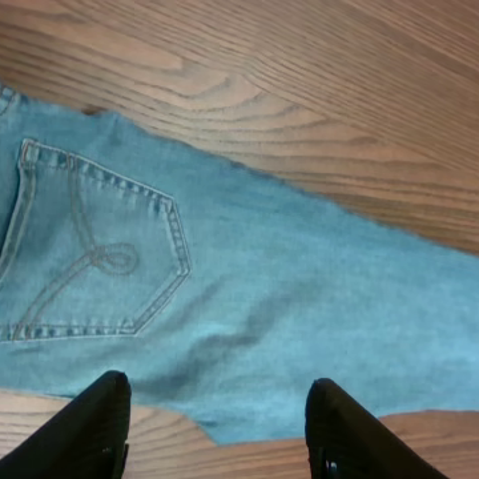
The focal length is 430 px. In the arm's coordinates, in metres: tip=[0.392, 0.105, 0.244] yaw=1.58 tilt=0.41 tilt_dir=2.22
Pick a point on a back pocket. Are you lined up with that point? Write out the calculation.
Back pocket: at (91, 270)
Going straight down, the gripper lands at: (113, 219)
Offset right in the picture ≈ -0.017 m
Offset up in the picture ≈ -0.036 m
Picture right, in the arm's axes = (cos(yaw), sin(yaw)) = (cos(1.58), sin(1.58)) = (-0.009, 1.000)
Picture up, in the arm's axes = (-sin(yaw), cos(yaw)) = (-1.000, -0.009)
Move = offset right * picture right + offset up * picture up = -0.017 * (-0.009, 1.000) + (-0.036) * (-1.000, -0.009) = (0.036, -0.017) m
New position = tip + move = (0.392, 0.105) + (0.036, -0.017) = (0.428, 0.088) m
Distance to move = sqrt(0.036^2 + (-0.017)^2) = 0.040 m
Lined up (within 0.02 m)? 0.040 >= 0.02, so no
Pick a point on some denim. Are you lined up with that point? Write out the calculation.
Denim: at (37, 248)
Going straight down, the gripper lands at: (113, 219)
Offset right in the picture ≈ -0.051 m
Offset up in the picture ≈ -0.016 m
Picture right, in the arm's axes = (cos(yaw), sin(yaw)) = (cos(1.58), sin(1.58)) = (-0.009, 1.000)
Picture up, in the arm's axes = (-sin(yaw), cos(yaw)) = (-1.000, -0.009)
Move = offset right * picture right + offset up * picture up = -0.051 * (-0.009, 1.000) + (-0.016) * (-1.000, -0.009) = (0.016, -0.051) m
New position = tip + move = (0.392, 0.105) + (0.016, -0.051) = (0.408, 0.054) m
Distance to move = sqrt(0.016^2 + (-0.051)^2) = 0.053 m
Lined up (within 0.02 m)? 0.053 >= 0.02, so no
